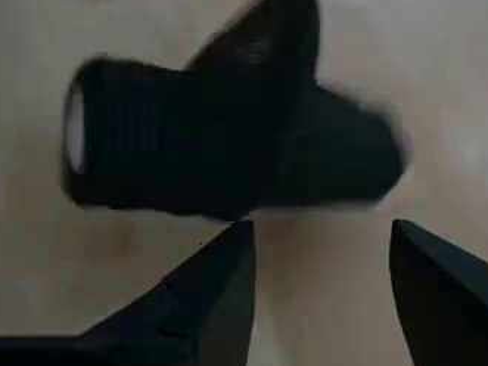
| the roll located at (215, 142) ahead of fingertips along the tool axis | 0.021 m. |
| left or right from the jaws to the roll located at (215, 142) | Left. |
